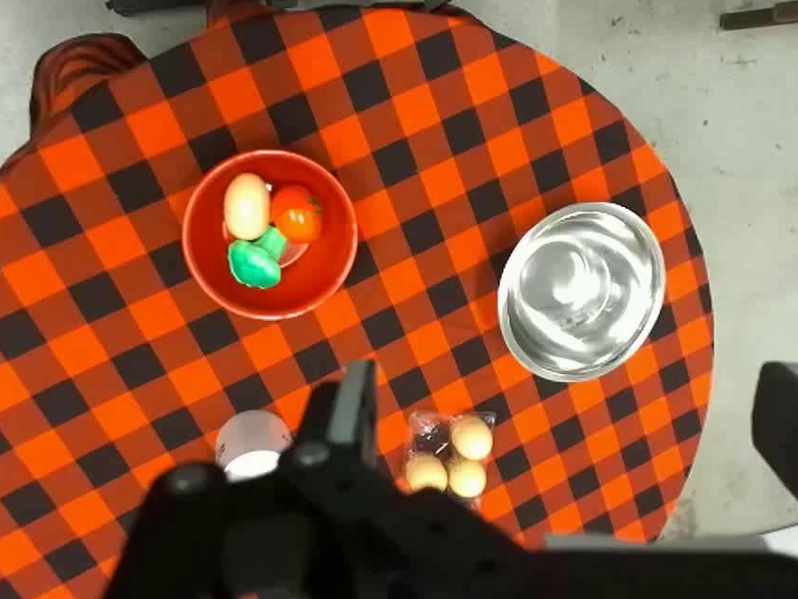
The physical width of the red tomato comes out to 48 millimetres.
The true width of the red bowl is 160 millimetres.
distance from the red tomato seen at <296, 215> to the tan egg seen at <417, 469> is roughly 307 millimetres
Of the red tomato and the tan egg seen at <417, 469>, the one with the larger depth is the tan egg.
